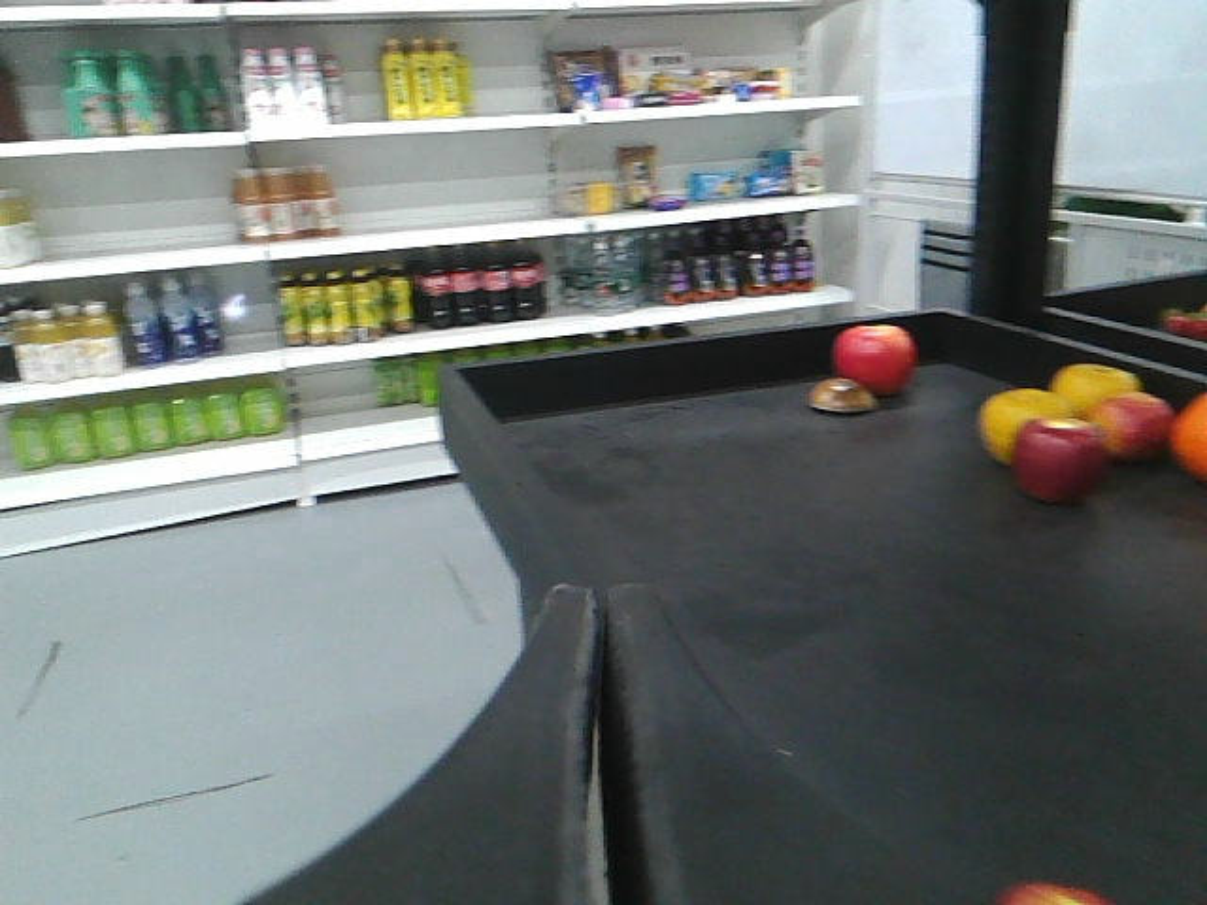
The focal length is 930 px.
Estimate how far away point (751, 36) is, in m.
3.031
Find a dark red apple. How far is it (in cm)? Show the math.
Location: (1062, 460)
Opposite edges: (1060, 419), (1060, 502)
Size in pixels = 502 - 419 = 83 px
Actual size ~ 7.4 cm
Distance from the camera = focal length * actual size / size in pixels = 930 * 7.4 / 83 = 82.9 cm
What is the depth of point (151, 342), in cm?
250.4
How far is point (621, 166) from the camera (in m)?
2.968
